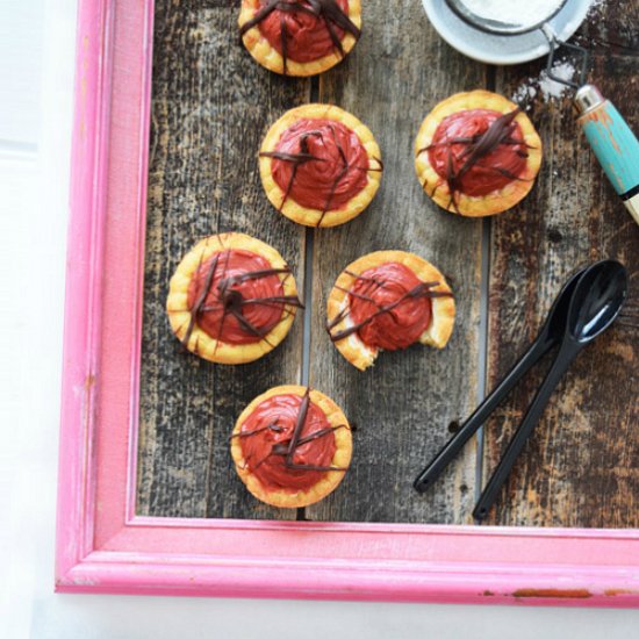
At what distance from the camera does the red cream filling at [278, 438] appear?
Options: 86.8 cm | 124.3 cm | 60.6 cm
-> 60.6 cm
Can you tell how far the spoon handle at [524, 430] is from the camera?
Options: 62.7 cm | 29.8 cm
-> 62.7 cm
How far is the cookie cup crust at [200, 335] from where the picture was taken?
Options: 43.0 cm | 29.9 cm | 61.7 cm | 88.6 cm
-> 61.7 cm
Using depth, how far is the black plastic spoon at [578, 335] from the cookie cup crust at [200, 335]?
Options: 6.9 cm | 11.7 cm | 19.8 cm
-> 19.8 cm
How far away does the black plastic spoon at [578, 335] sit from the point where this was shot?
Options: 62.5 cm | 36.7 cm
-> 62.5 cm
